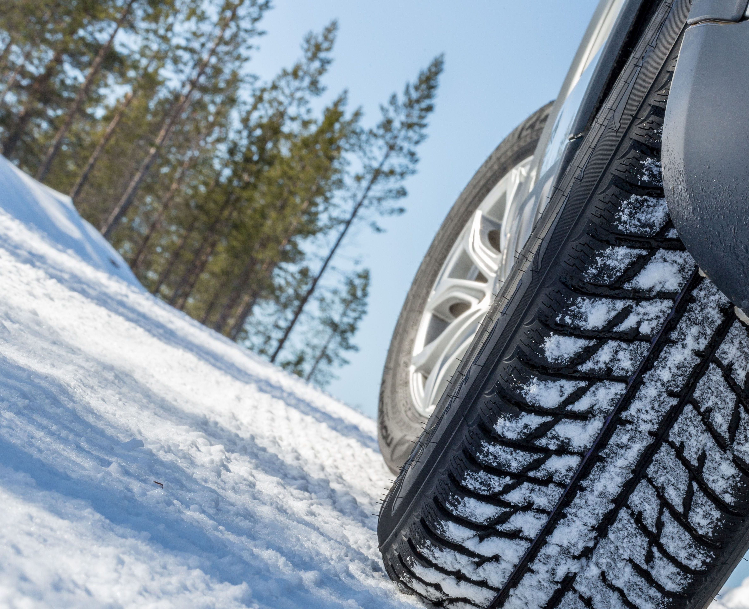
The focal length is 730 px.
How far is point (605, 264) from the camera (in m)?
0.686
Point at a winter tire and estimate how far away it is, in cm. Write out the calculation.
Pixel: (434, 261)
Edge pixels: (383, 456), (545, 105)
Size in pixels = √((545 - 383)² + (456 - 105)²) = 387 px
Real size ≈ 66.0 cm
Depth = focal length · real size / size in pixels = 730 · 66.0 / 387 = 124.5 cm
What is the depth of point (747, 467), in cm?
67.4
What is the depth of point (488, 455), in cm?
70.3
